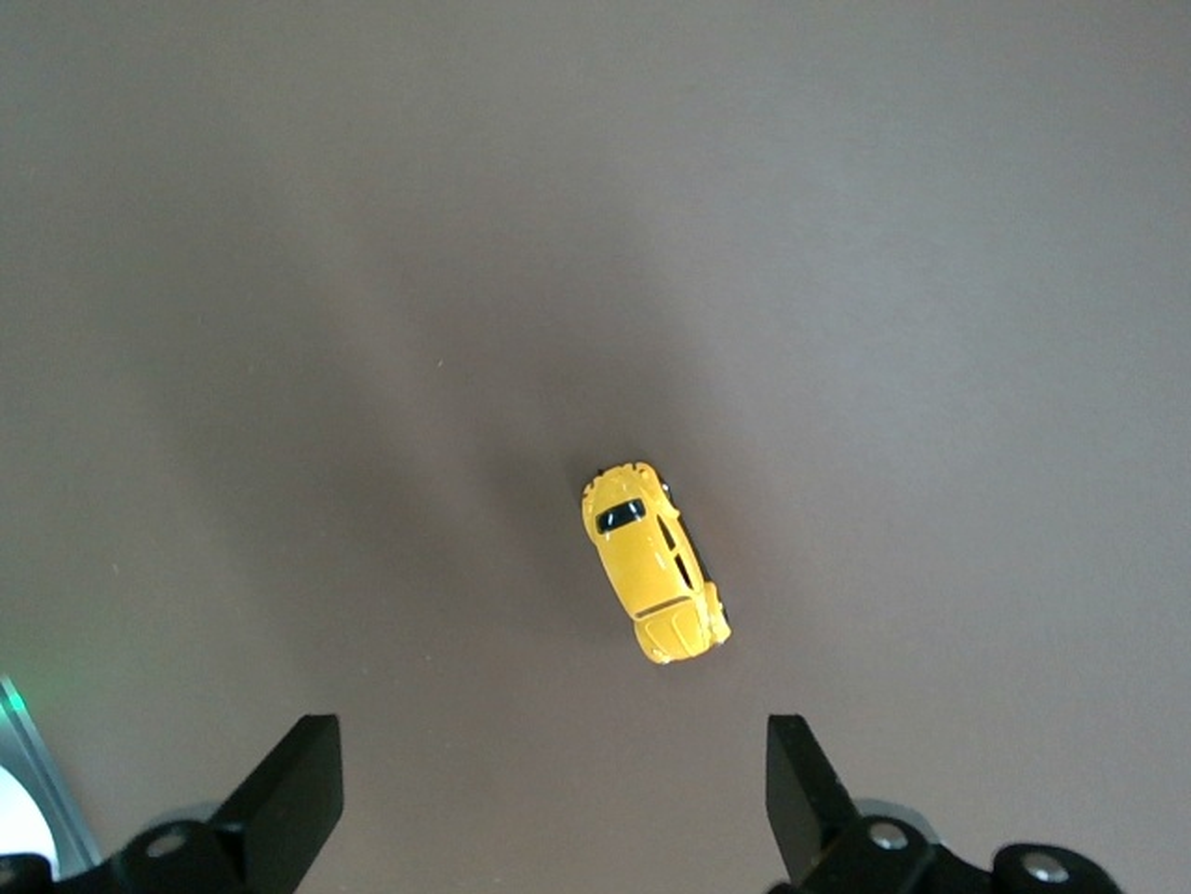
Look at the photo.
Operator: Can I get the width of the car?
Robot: 4.6 cm or so.
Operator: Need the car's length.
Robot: Estimated 10.6 cm.
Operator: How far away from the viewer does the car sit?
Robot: The depth is 34.8 cm.
